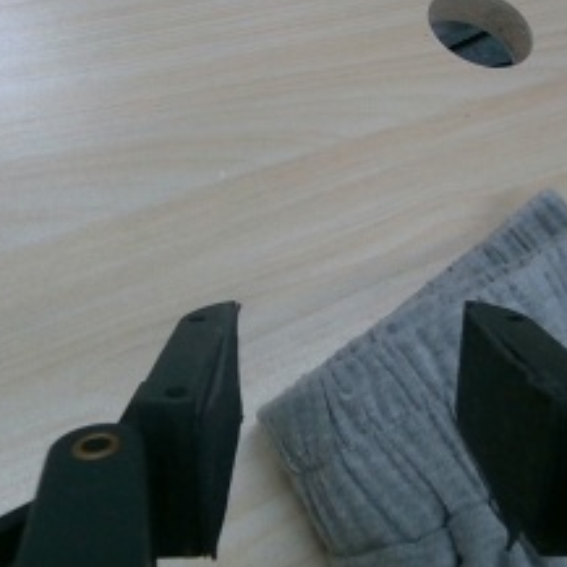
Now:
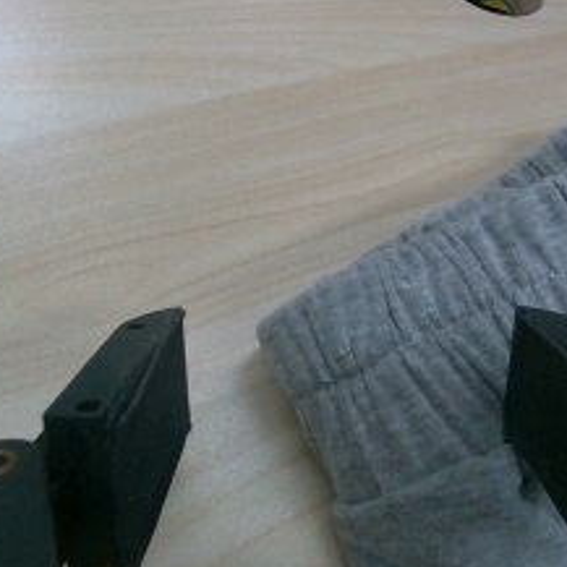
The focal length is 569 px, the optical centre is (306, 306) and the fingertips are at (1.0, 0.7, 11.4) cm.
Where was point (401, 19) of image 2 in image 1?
[396, 81]
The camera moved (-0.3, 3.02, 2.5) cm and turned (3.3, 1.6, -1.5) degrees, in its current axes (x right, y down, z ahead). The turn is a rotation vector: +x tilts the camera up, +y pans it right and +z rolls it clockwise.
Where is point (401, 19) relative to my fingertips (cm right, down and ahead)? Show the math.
Same point in image 1: (396, 81)
Lens distortion: small
Corrected for the turn = (396, 81) rotated by (-3.3, -1.6, 1.5) degrees = (383, 121)
Parallax in y = 121 - 19 = 102 px
Pixels from centre = 121 - 306 = -185 px
Depth = (focal length × move down - pixels from centre × move ahead) / parallax = (569 × 3.02 - (-185) × 2.5) / 102 = (1718.38 - (-462.5)) / 102 = 2180.88 / 102 = 21.4 cm
Right of the camera = (x - centre x) × depth / focal length = (401 - 306) × 21.4 / 569 = 3.6 cm
Down from the camera = (y - centre y) × depth / focal length = (19 - 306) × 21.4 / 569 = -10.8 cm
Offset = (right, down, depth) - fingertips = (3.6, -10.8, 21.4) - (1.0, 0.7, 11.4) = (2.6, -11.5, 10.0) cm
Between the fingers? no
